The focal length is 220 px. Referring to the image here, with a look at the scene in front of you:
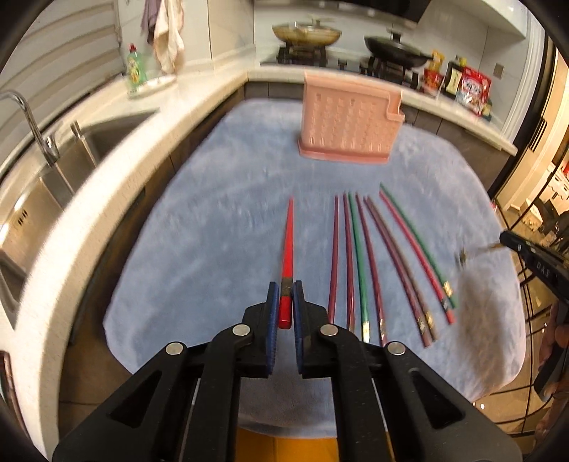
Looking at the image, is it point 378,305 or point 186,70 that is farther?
point 186,70

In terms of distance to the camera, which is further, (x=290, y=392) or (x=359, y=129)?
(x=359, y=129)

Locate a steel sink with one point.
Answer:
[53,171]

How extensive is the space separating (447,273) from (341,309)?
0.591 ft

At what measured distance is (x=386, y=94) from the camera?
10.70 inches

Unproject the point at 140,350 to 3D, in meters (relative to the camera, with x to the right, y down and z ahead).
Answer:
(-0.164, 0.136, 0.180)

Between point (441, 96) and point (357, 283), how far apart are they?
1120mm

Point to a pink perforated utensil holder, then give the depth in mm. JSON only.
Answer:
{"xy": [350, 119], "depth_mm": 316}

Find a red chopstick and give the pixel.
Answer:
(287, 242)

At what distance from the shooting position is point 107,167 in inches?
11.03

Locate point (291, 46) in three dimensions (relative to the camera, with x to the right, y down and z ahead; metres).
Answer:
(0.029, -0.844, 0.737)

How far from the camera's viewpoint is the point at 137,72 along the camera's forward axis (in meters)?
0.57

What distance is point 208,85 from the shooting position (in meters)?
0.52

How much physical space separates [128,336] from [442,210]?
20.51 inches

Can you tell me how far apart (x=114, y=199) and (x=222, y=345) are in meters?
0.30

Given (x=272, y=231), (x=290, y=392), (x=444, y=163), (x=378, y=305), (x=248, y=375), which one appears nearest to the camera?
(x=248, y=375)

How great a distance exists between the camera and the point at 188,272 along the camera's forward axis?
0.793ft

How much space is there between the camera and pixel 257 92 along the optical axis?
715mm

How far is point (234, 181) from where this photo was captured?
13.21 inches

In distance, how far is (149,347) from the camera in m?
0.18
